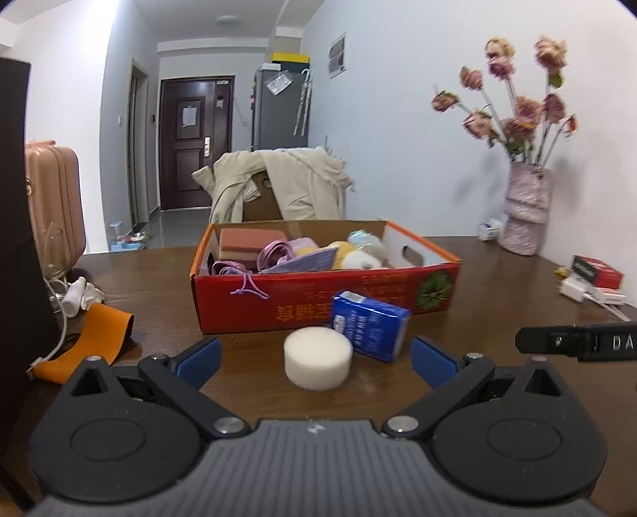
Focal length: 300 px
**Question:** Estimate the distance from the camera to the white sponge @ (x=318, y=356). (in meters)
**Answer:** 0.24 metres

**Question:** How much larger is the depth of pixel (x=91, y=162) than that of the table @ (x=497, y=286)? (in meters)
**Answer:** 1.41 metres

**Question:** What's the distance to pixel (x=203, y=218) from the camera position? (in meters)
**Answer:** 3.69 metres

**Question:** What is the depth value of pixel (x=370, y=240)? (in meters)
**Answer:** 0.48 metres

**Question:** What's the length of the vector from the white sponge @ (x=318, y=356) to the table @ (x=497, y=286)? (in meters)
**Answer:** 0.39 metres

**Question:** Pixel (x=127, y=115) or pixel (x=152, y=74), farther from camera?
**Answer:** Pixel (x=152, y=74)

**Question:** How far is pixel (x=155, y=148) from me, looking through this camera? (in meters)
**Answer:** 3.74 metres

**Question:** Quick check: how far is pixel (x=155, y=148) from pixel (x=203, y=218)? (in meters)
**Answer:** 1.47 metres

